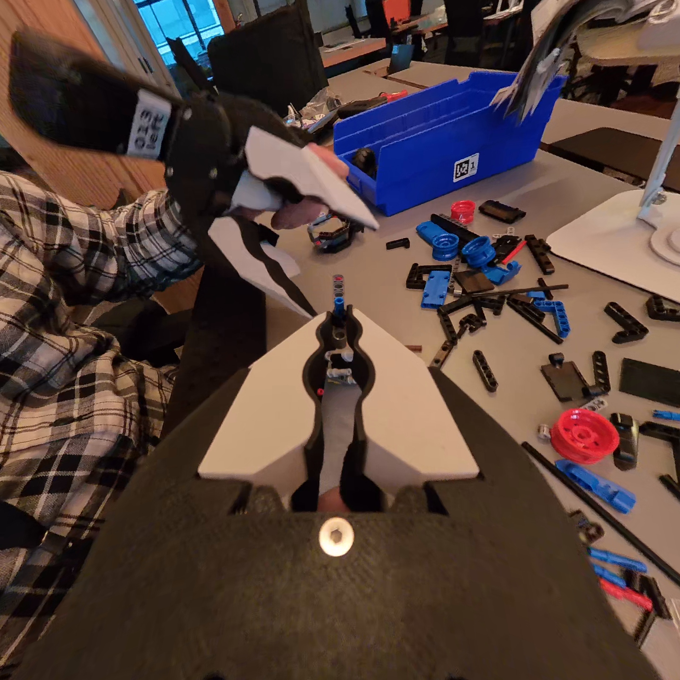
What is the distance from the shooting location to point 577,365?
0.232 metres

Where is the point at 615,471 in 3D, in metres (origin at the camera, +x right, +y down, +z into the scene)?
(0.175, 0.084, 0.182)

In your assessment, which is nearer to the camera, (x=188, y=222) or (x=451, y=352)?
(x=188, y=222)

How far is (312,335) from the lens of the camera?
111 mm

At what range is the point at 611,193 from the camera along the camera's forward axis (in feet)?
1.198

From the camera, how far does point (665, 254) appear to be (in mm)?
273

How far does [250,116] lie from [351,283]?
215mm

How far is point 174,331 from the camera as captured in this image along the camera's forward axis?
53.3cm

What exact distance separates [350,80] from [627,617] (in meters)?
1.711

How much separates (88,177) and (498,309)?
2.464ft

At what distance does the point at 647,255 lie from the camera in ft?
0.927

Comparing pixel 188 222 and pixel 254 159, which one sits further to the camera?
pixel 188 222

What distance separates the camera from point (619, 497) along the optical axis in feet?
0.549

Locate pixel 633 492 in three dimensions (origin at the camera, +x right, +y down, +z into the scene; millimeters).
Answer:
(178, 93, 173)

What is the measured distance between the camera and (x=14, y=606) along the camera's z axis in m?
0.168

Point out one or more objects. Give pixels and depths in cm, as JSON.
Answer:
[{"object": "blue bin", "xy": [441, 147], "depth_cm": 40.1}, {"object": "red wheel", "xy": [585, 436], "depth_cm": 18.9}]

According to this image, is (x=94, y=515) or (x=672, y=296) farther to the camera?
(x=672, y=296)

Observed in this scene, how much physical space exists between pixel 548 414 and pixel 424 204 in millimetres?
369
